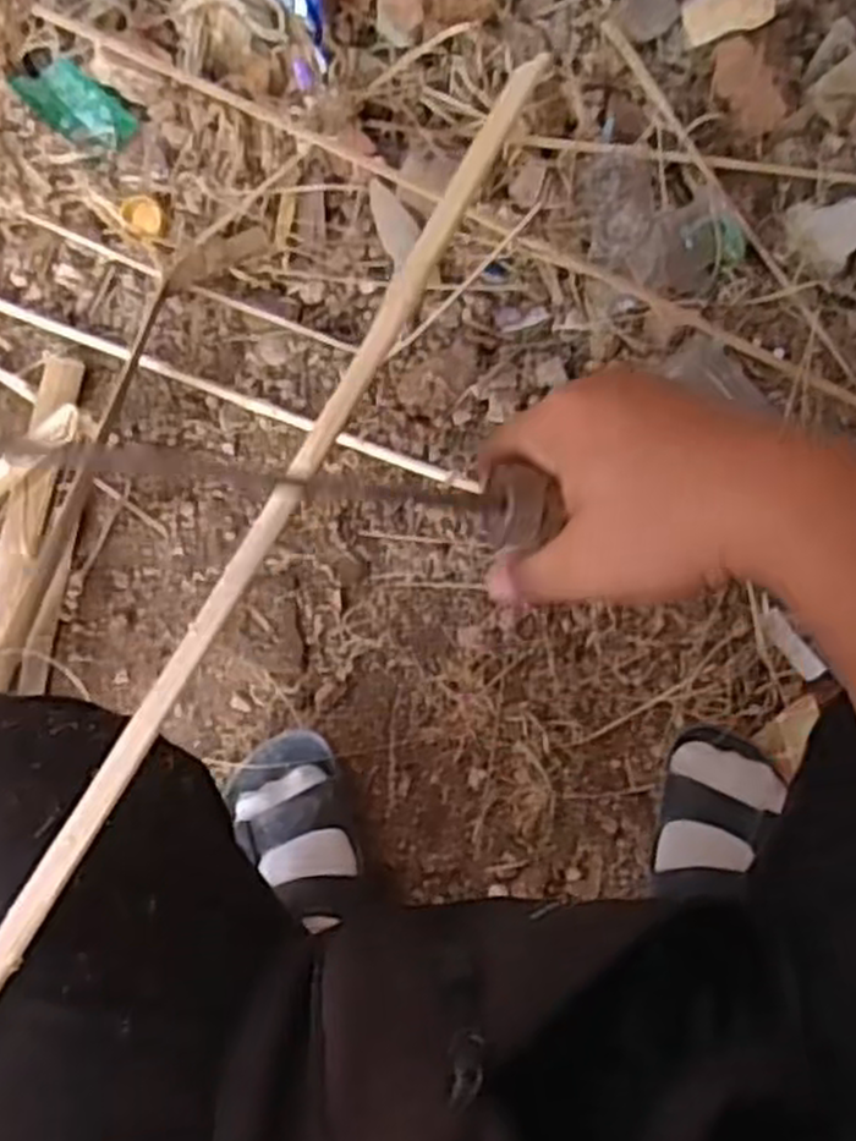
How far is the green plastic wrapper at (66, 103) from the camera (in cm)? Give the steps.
Edge pixels: (25, 65), (127, 145)
Physical size: about 11.7 cm
Size in pixels = sqrt((127 - 25)^2 + (145 - 65)^2) = 130 px
Focal length: about 990 px
Depth = focal length * physical size / size in pixels = 990 * 11.7 / 130 = 89.1 cm
